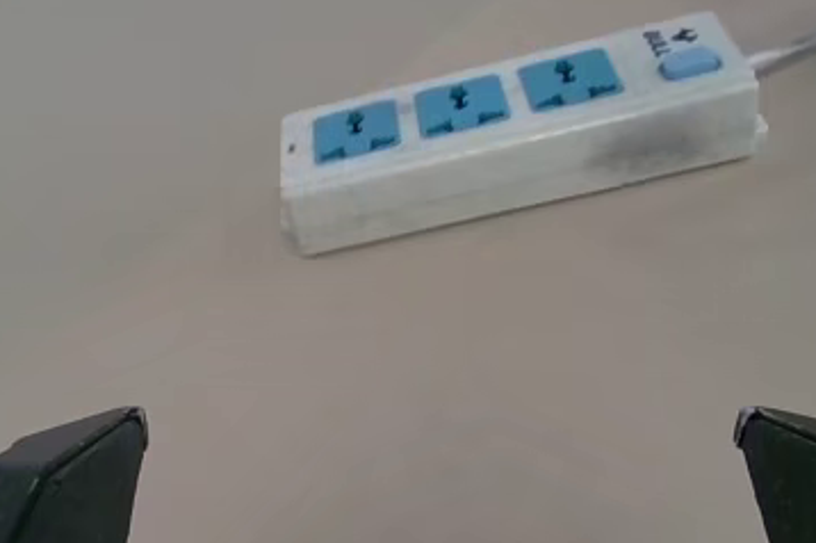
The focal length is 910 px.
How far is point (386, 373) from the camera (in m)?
0.301
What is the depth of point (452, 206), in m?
0.338
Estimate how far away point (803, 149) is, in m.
0.319
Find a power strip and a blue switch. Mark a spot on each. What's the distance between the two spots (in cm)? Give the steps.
Power strip: pixel (655, 101), depth ≈ 31.2 cm
Blue switch: pixel (684, 62), depth ≈ 31.5 cm
Difference across the image ≈ 1.8 cm
Depth difference = 31.5 − 31.2 = 0.3 cm
Distance = √(difference across the image² + depth difference²) = √(1.8² + 0.3²) = 1.8 cm
